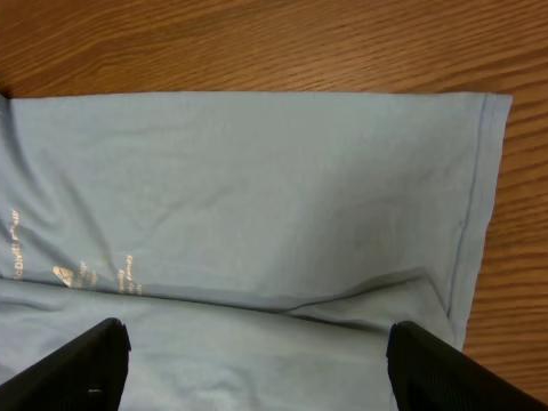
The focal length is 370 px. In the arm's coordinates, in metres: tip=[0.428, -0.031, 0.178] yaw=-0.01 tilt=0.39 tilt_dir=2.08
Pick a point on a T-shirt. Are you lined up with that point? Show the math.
T-shirt: pixel (256, 222)
Spot straight below the gripper: (308, 230)
Offset right in the picture ≈ -0.039 m
Offset up in the picture ≈ 0.005 m
Picture right, in the arm's axes = (cos(yaw), sin(yaw)) = (cos(-0.01), sin(-0.01)) = (1.000, -0.010)
Picture up, in the arm's axes = (-sin(yaw), cos(yaw)) = (0.010, 1.000)
Move = offset right · picture right + offset up · picture up = -0.039 · (1.000, -0.010) + 0.005 · (0.010, 1.000) = (-0.039, 0.005) m
New position = tip + move = (0.428, -0.031) + (-0.039, 0.005) = (0.389, -0.026) m
Length of the move = √((-0.039)² + 0.005²) = 0.039 m
Lined up (within 0.02 m)? 0.039 ≥ 0.02, so no
